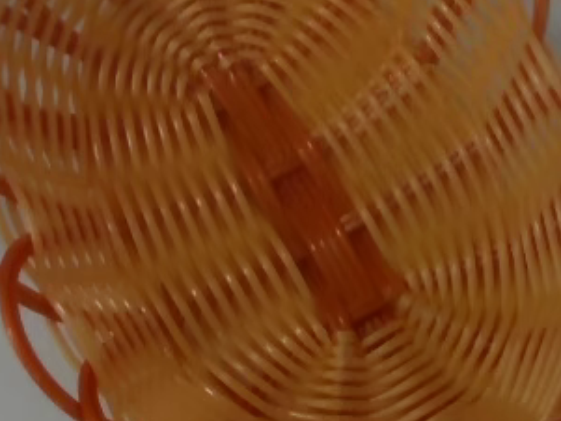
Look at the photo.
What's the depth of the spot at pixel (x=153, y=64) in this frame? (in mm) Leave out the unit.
269

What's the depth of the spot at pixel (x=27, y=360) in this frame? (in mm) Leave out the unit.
201

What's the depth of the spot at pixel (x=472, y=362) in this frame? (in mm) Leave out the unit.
216

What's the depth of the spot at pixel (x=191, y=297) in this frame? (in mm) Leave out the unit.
237

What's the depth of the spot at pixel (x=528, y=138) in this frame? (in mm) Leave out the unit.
224

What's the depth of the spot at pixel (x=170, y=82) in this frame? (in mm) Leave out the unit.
267

